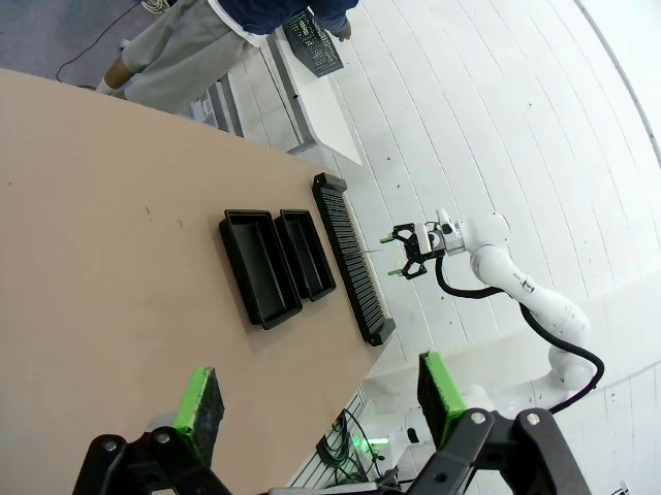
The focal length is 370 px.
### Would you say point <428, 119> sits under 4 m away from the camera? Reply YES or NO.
YES.

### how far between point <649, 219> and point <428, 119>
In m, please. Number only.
1.46

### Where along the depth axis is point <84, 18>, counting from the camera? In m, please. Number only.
1.34

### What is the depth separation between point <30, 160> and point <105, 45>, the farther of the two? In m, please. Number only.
1.20

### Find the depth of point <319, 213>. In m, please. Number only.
0.97

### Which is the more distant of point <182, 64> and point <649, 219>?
point <649, 219>

